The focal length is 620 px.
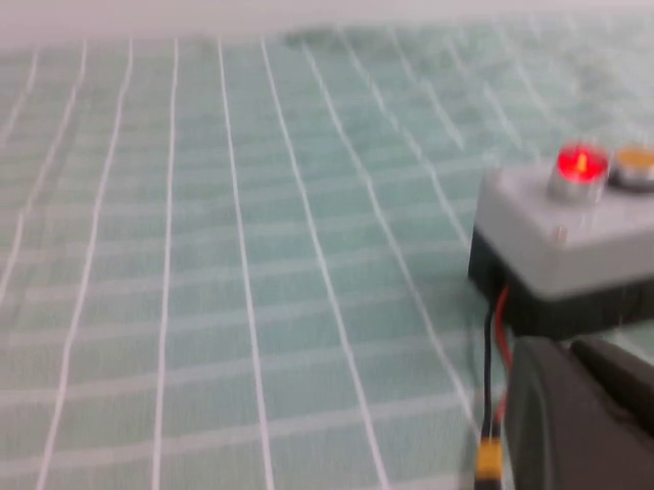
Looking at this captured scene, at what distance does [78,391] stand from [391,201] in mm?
237

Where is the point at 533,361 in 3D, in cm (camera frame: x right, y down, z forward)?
(3.5, 1.8, 10.1)

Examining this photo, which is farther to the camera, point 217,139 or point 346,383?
point 217,139

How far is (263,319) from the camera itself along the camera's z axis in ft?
1.14

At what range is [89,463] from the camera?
0.908ft

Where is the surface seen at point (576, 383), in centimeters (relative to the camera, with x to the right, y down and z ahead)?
(3.8, 2.0, 9.3)

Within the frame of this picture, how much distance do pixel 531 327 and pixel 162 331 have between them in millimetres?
196

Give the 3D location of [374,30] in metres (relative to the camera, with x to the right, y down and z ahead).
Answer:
(0.063, -0.261, 0.727)

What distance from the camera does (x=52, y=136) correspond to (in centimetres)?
53.5

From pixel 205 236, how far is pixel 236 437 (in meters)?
0.16

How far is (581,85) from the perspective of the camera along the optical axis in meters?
0.58

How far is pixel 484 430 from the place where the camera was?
28.1cm

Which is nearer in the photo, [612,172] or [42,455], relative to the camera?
[42,455]

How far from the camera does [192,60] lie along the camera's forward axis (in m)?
0.67

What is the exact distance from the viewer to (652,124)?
0.52m

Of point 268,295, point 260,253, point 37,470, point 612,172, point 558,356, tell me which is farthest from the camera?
point 260,253

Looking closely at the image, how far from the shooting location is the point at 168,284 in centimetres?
37.4

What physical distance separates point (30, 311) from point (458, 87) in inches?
16.67

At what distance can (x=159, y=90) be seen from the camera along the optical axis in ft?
2.00

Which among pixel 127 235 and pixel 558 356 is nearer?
pixel 558 356

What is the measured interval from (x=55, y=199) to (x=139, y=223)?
74 mm

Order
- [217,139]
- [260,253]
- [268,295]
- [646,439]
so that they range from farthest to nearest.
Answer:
[217,139]
[260,253]
[268,295]
[646,439]

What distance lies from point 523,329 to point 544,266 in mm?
43
